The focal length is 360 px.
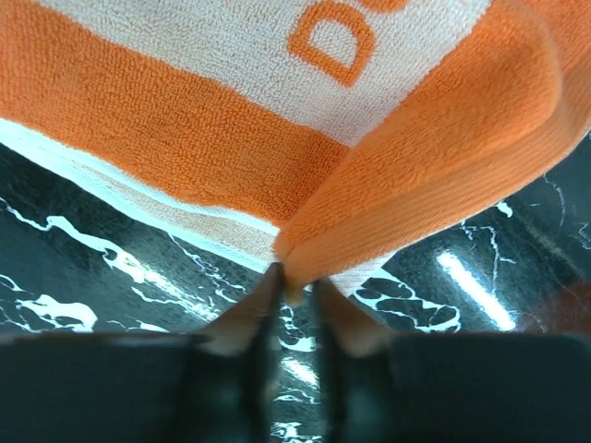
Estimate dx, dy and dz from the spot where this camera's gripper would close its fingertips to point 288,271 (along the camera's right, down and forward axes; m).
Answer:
(-0.002, -0.002, -0.014)

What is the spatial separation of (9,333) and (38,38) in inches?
6.61

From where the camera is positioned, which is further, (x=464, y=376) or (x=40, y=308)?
(x=40, y=308)

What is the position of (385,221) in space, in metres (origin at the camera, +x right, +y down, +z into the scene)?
(0.030, -0.002, 0.126)

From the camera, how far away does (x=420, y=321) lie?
213mm

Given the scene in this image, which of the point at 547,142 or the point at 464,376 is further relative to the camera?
the point at 547,142

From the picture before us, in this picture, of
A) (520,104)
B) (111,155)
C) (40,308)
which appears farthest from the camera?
(40,308)

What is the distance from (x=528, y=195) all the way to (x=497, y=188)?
66 millimetres

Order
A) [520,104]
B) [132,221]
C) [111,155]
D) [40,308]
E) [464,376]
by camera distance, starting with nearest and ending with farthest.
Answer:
[464,376], [520,104], [111,155], [132,221], [40,308]

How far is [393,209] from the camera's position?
0.410 ft

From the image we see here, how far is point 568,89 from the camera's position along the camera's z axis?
4.79 inches

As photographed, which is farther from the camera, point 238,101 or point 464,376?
point 238,101

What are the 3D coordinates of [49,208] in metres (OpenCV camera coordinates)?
(-0.114, -0.008, 0.163)

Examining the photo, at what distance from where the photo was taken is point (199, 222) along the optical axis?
159 mm

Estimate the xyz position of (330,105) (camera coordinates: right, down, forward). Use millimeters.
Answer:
(11, -44, 132)

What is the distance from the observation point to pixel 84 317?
0.649 feet

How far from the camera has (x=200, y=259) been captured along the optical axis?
0.182 m

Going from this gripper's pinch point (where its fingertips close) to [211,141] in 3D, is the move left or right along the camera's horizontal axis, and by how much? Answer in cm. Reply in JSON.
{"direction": "left", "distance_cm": 3.1}

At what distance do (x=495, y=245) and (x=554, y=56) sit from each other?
0.100 meters

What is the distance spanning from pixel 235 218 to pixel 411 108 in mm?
84

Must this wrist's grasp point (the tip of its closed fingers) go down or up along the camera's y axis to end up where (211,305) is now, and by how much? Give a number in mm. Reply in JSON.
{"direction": "down", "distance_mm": 24}

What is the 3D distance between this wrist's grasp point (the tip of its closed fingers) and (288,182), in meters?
0.037

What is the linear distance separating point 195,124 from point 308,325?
0.428ft

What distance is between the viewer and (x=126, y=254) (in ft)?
0.584

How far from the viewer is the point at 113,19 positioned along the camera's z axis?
0.114m

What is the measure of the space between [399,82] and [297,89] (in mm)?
36

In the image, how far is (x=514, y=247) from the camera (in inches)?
7.42
